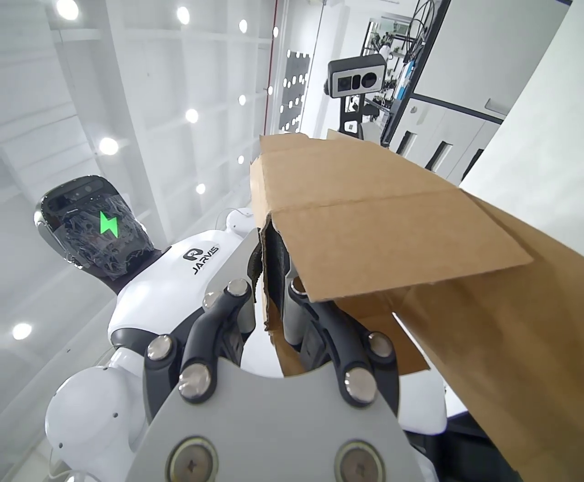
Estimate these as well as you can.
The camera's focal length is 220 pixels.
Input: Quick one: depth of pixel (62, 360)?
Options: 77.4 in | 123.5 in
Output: 123.5 in
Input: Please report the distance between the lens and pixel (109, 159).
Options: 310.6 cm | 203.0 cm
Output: 310.6 cm
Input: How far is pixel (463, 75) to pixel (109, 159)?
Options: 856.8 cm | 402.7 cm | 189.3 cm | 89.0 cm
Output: 402.7 cm
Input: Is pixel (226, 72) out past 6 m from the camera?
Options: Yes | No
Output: No
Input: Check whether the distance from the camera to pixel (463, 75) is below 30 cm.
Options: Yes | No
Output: No
